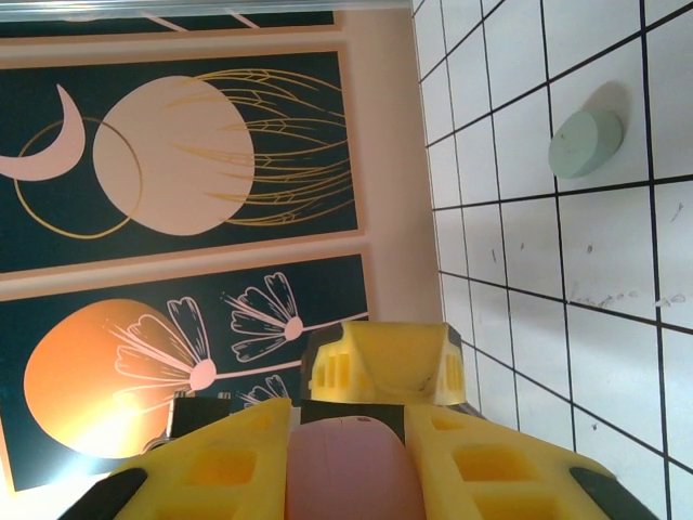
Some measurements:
| depth to the point at 270,371 (millimeters) | 746 |
| distance from the point at 653,195 to the point at 567,25 (millimeters) | 161 |
| the point at 552,405 camera distance (millimeters) | 441 |
